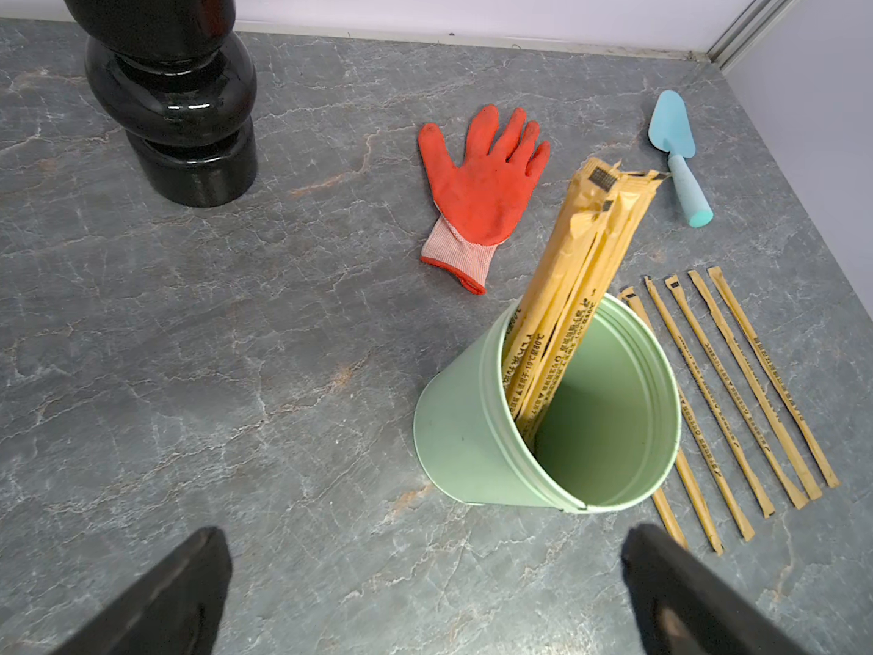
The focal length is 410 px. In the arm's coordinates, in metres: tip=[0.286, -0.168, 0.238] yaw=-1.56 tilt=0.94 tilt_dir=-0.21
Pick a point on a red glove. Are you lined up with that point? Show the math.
Red glove: at (480, 190)
Spot straight below the gripper: (332, 532)
Error right in the image ≈ 0.124 m
Error up in the image ≈ 0.293 m
Image right, in the arm's axes = (cos(yaw), sin(yaw)) = (cos(-1.56), sin(-1.56)) = (0.011, -1.000)
Image up, in the arm's axes = (-sin(yaw), cos(yaw)) = (1.000, 0.011)
Move = error right × image right + error up × image up = 0.124 × (0.011, -1.000) + 0.293 × (1.000, 0.011) = (0.294, -0.121) m
Target = tip + move = (0.286, -0.168) + (0.294, -0.121) = (0.580, -0.289) m
Length of the move = √(0.294² + (-0.121)²) = 0.318 m
Lined up (within 0.02 m)? 0.318 ≥ 0.02, so no
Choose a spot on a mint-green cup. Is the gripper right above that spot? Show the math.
Mint-green cup: at (484, 463)
Spot straight below the gripper: (332, 532)
Error right in the image ≈ 0.065 m
Error up in the image ≈ 0.031 m
Image right, in the arm's axes = (cos(yaw), sin(yaw)) = (cos(-1.56), sin(-1.56)) = (0.011, -1.000)
Image up, in the arm's axes = (-sin(yaw), cos(yaw)) = (1.000, 0.011)
Move = error right × image right + error up × image up = 0.065 × (0.011, -1.000) + 0.031 × (1.000, 0.011) = (0.032, -0.065) m
Target = tip + move = (0.286, -0.168) + (0.032, -0.065) = (0.318, -0.233) m
Length of the move = √(0.032² + (-0.065)²) = 0.072 m
Lined up (within 0.02 m)? 0.072 ≥ 0.02, so no
